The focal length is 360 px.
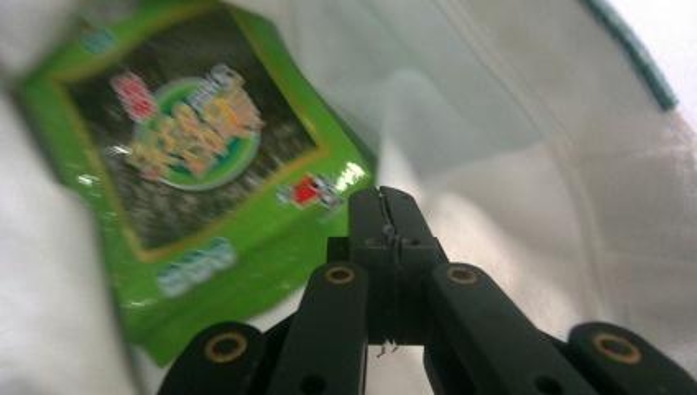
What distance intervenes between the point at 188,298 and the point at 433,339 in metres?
0.10

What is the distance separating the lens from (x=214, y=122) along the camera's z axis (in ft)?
0.51

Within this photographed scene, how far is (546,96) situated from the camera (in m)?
0.08

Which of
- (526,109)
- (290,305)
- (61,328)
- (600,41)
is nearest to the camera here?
(600,41)

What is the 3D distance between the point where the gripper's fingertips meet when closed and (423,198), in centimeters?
3.3

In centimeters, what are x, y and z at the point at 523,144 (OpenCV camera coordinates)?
(4.9, -1.5, 9.9)

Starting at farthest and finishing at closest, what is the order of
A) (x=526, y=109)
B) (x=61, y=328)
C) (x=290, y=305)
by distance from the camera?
(x=290, y=305) → (x=61, y=328) → (x=526, y=109)

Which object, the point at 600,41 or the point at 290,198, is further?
the point at 290,198

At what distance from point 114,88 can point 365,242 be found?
14.0cm

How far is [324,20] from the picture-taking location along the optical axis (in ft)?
0.44

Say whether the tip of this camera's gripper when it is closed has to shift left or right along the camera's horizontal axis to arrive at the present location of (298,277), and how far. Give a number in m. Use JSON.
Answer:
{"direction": "left", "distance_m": 0.029}

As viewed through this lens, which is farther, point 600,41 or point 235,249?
point 235,249

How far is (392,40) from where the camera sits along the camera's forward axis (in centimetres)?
11.8

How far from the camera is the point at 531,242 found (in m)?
0.10

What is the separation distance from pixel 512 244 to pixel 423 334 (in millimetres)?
48

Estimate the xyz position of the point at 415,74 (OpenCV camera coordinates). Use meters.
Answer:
(0.024, -0.043, 0.123)

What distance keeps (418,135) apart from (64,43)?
0.520 ft

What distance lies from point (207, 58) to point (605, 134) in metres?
0.15

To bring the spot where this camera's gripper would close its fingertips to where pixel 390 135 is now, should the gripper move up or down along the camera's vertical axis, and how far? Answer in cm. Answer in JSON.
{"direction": "up", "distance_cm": 3.4}

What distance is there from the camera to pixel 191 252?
13.6cm

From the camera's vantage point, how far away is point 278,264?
143 mm

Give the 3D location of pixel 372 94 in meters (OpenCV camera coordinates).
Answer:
(0.011, -0.043, 0.149)

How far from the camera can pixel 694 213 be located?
6.3cm

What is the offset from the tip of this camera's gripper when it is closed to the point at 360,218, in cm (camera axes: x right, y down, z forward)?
(-0.5, -0.3, -1.7)

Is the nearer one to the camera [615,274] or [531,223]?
[615,274]

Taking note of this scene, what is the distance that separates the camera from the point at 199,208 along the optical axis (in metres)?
0.14

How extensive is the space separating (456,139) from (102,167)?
140mm
